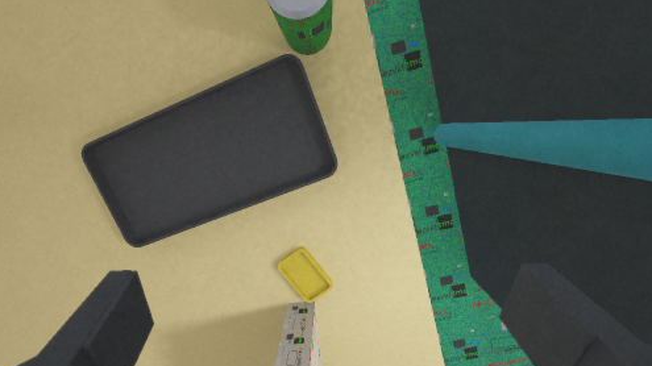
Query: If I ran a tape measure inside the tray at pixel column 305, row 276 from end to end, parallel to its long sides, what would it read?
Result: 63 mm
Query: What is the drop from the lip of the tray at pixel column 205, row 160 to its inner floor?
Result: 19 mm
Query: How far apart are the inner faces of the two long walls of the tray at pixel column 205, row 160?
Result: 138 mm
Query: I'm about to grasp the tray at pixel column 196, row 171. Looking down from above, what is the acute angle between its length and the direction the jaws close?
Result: 21°
